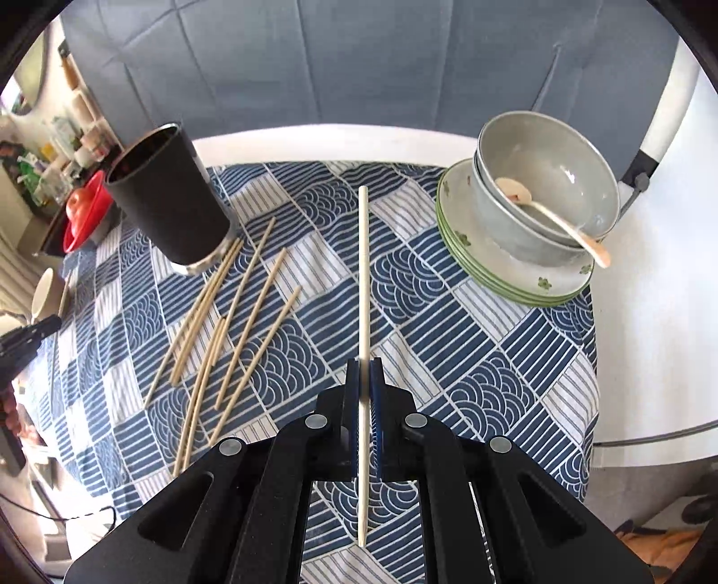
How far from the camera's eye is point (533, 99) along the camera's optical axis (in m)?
0.275

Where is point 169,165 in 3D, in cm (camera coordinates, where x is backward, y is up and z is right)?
(-19.7, 12.7, -18.0)

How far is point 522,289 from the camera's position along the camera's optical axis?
0.225m

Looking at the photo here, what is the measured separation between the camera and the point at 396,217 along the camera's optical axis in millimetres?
325

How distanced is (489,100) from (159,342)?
57.1cm

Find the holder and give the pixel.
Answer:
(168, 200)

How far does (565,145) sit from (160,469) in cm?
56.7

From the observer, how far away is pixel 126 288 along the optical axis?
1.016ft

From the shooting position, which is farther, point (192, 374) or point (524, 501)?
point (192, 374)

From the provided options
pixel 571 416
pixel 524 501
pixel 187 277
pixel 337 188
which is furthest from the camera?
pixel 337 188

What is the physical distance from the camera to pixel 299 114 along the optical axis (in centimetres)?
40.3

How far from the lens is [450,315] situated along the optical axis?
0.267 m

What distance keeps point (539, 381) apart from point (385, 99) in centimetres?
44.4

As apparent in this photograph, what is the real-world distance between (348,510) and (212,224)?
336mm

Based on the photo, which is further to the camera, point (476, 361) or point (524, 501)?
point (476, 361)

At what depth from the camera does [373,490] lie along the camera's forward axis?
0.657 feet

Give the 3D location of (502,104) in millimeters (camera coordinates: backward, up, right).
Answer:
(-306, 302, 225)

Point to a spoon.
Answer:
(557, 223)

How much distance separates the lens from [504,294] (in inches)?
9.19
